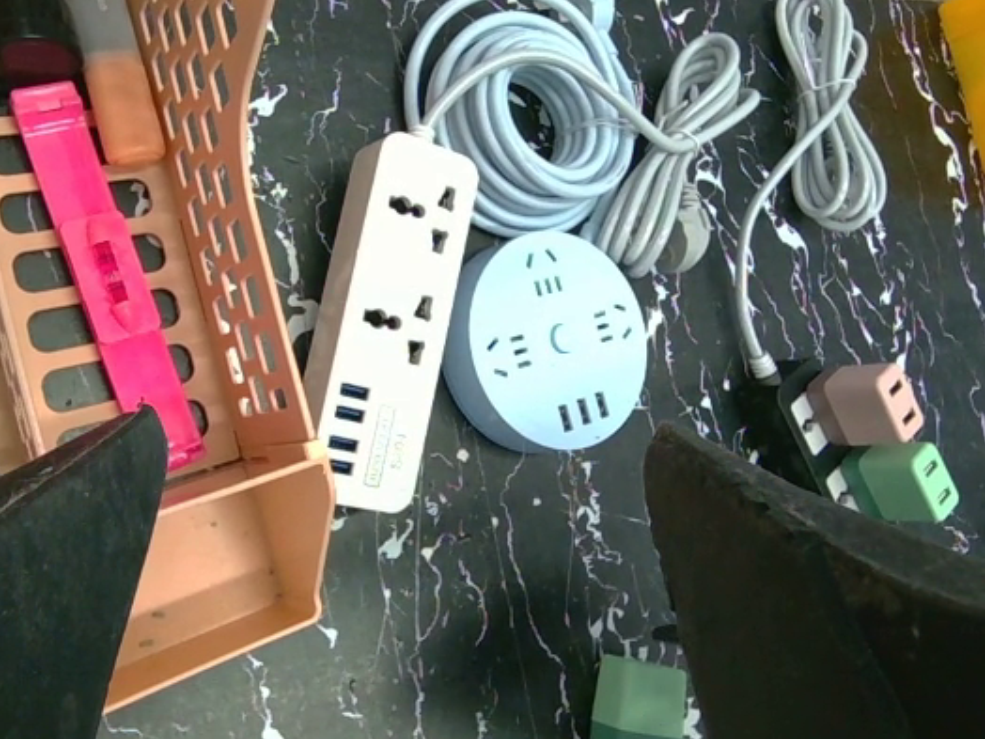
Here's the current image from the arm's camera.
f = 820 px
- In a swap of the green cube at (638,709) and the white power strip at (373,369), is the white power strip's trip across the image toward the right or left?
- right
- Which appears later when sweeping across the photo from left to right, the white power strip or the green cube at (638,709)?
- the green cube
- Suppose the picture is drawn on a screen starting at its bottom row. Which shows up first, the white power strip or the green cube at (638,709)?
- the green cube
